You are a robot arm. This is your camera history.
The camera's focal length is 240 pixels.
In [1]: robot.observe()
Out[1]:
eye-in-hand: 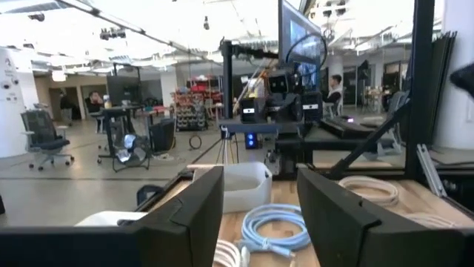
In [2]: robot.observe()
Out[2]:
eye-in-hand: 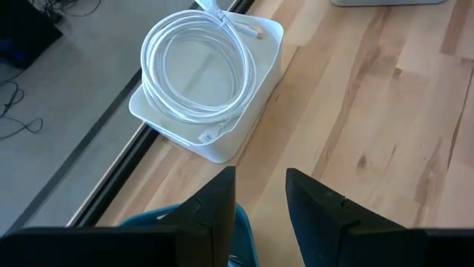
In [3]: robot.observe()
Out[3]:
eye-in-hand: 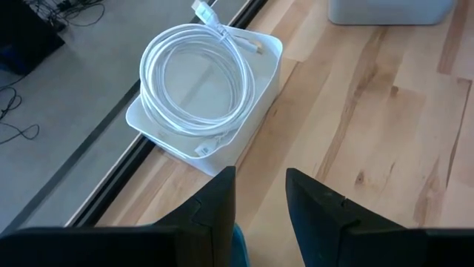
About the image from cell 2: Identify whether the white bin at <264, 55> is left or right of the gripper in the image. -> Right.
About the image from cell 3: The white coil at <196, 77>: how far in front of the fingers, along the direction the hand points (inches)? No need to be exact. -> 12 inches.
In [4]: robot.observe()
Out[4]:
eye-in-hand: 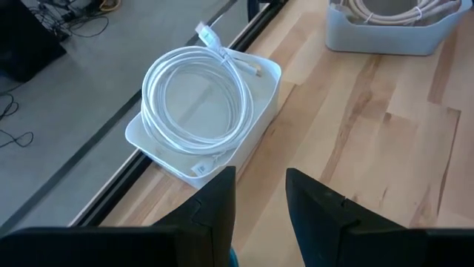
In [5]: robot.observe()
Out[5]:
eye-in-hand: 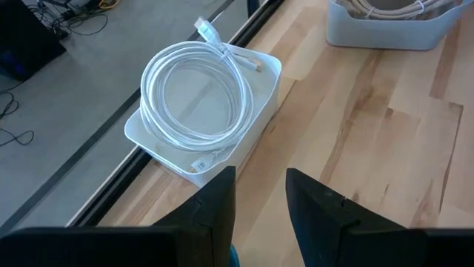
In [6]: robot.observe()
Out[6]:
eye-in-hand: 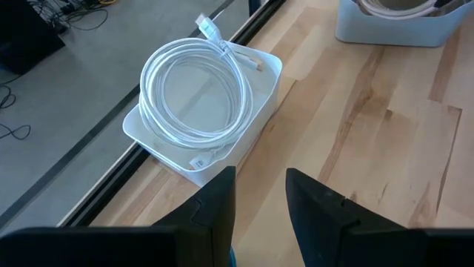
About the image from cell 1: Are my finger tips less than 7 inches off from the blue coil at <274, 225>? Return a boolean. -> False
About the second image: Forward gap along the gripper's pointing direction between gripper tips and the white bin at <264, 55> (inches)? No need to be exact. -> 10 inches.
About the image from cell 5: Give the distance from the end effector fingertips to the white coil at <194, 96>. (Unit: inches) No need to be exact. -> 12 inches.
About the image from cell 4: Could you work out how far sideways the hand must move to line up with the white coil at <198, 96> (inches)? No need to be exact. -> 3 inches to the left.
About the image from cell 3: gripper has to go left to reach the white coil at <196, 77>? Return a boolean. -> True
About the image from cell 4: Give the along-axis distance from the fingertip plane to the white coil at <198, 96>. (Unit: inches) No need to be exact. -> 12 inches.
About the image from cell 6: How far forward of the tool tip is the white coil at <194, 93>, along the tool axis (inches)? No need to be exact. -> 12 inches.
